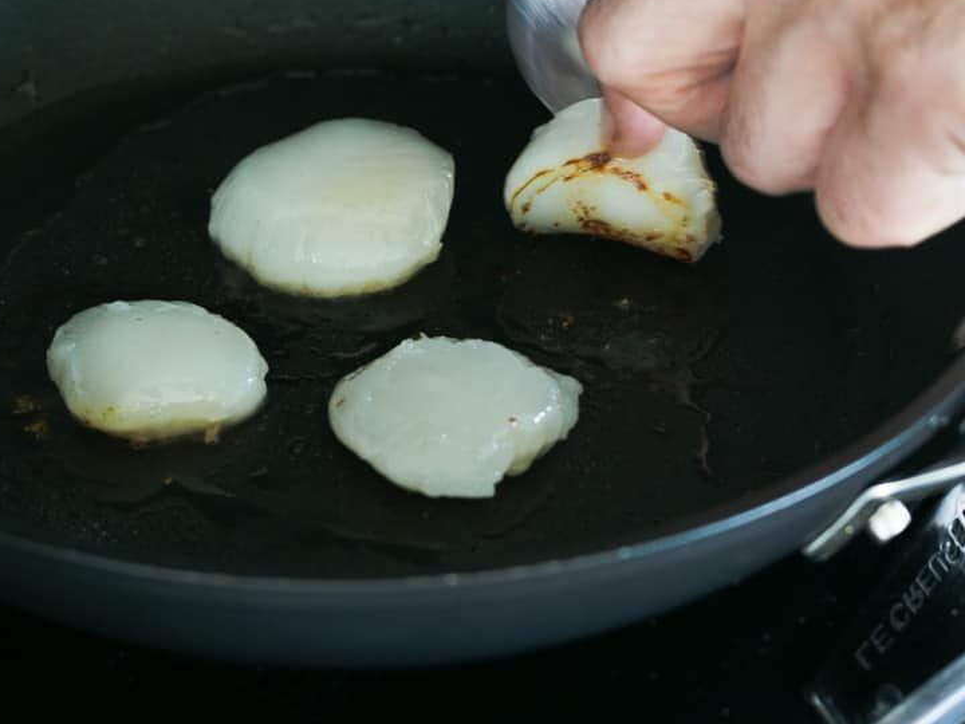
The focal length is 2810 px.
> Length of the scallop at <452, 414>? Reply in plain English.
Probably 1.7in.
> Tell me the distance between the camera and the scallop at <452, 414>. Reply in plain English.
I'd estimate 19.3in.
